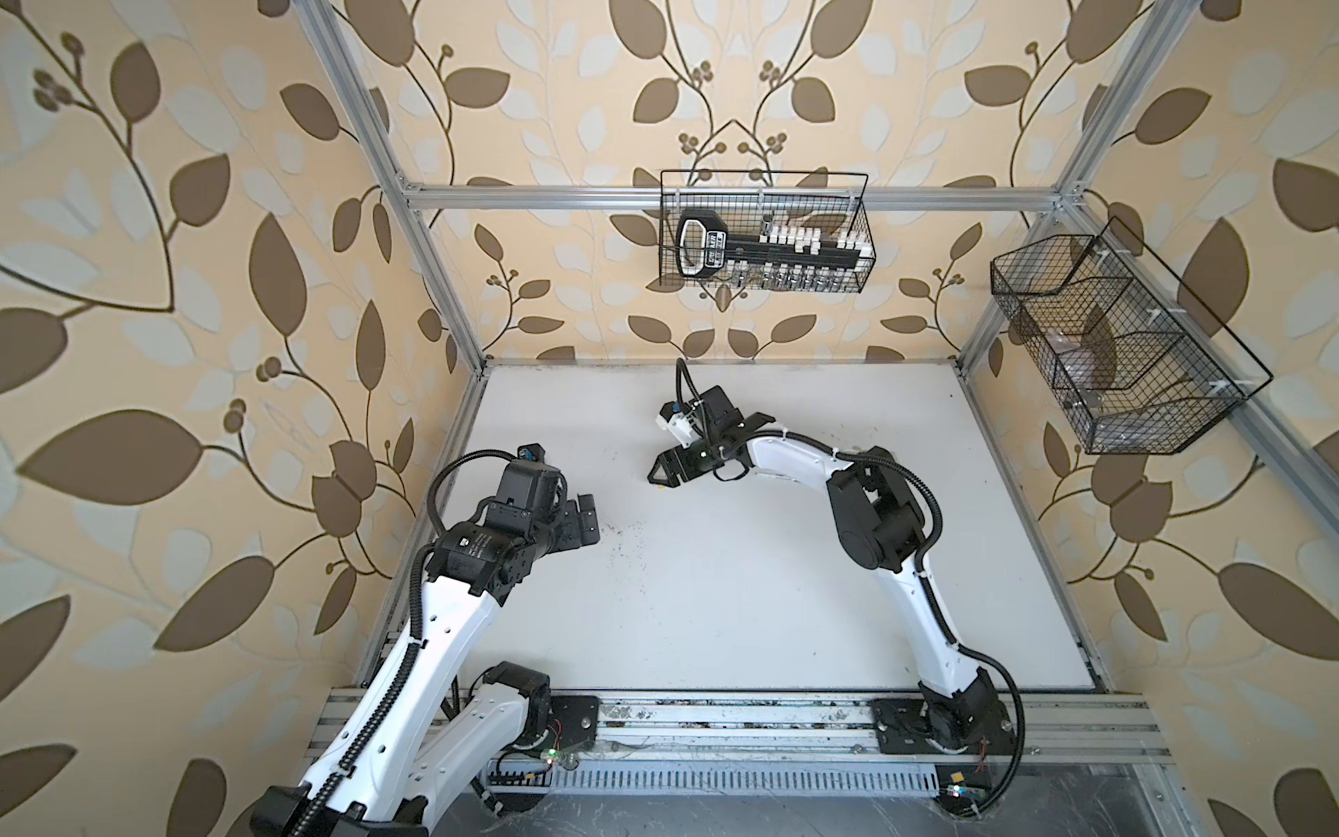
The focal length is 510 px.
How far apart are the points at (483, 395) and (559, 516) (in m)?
0.627
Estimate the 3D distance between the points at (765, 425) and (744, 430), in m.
0.033
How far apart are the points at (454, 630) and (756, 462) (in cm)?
46.4
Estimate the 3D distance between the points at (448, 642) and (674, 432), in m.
0.551
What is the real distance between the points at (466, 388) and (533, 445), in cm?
67.4
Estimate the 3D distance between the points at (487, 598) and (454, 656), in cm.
5.4
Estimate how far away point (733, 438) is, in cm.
79.3
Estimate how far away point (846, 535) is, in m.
0.637
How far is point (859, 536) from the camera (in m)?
0.612
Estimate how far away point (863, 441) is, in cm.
108.9
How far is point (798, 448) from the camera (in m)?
0.703
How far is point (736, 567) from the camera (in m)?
0.905
